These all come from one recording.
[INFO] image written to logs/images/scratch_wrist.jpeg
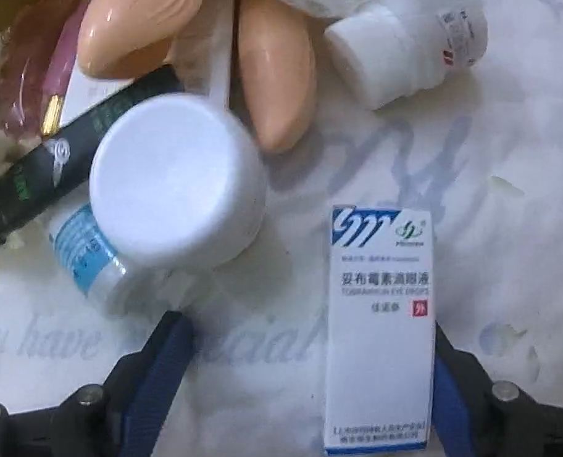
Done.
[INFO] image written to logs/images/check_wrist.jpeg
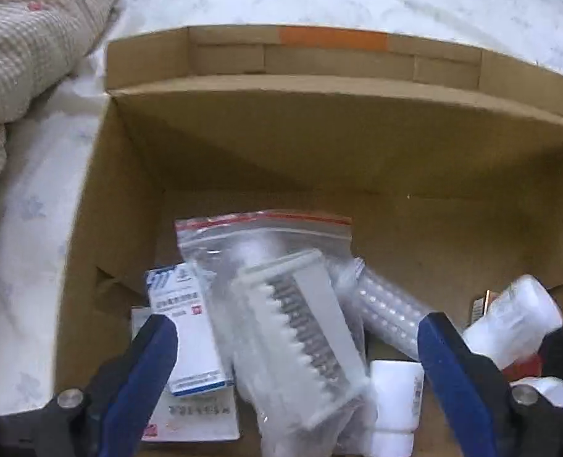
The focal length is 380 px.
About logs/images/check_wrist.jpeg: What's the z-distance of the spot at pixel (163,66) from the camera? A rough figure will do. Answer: 24 cm.
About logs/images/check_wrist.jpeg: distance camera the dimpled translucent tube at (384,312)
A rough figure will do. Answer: 20 cm.
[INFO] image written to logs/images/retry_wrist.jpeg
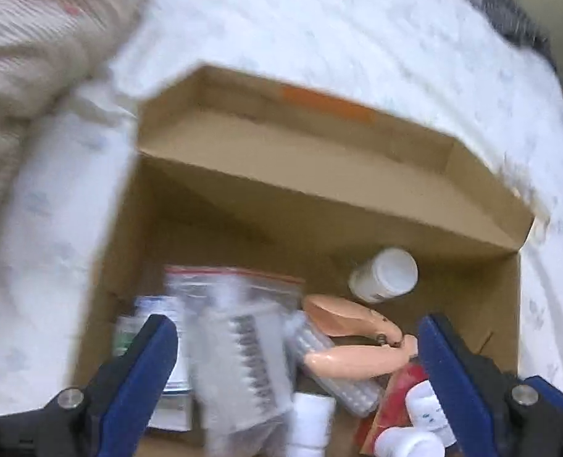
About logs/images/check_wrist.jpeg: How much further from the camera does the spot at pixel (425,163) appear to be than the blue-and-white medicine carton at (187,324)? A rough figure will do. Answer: 4 cm.
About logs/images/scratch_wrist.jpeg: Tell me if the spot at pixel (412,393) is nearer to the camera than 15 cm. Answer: Yes.
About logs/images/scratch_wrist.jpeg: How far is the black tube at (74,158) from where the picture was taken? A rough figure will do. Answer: 9 cm.
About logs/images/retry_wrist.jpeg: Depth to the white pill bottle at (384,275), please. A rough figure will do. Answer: 27 cm.
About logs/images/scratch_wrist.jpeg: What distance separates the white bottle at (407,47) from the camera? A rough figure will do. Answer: 10 cm.
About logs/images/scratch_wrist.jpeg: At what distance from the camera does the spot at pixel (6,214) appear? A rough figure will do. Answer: 9 cm.
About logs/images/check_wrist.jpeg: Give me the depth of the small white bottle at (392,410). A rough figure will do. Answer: 18 cm.
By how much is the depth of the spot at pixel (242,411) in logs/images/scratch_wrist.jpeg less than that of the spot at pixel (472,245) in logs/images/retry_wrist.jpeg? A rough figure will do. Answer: 15 cm.
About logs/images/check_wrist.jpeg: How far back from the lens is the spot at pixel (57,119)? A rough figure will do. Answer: 30 cm.
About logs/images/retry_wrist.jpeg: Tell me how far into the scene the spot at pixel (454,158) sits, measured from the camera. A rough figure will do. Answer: 37 cm.
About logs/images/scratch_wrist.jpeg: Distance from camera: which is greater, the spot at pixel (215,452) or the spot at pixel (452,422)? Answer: The spot at pixel (215,452).
